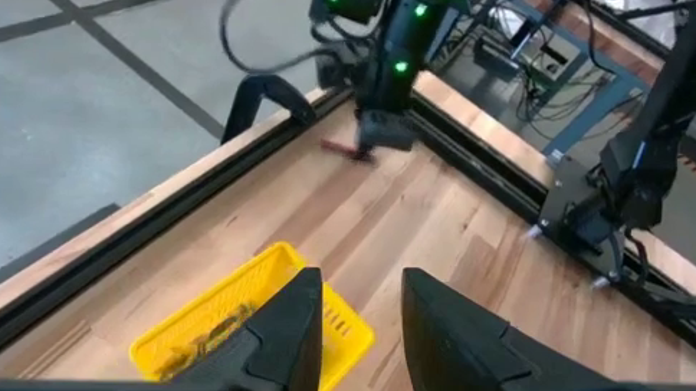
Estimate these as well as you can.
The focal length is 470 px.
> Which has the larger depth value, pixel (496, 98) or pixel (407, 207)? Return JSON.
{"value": "pixel (496, 98)"}
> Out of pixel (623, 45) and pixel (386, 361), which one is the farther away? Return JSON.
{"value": "pixel (623, 45)"}
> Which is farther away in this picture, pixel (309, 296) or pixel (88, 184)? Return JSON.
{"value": "pixel (88, 184)"}
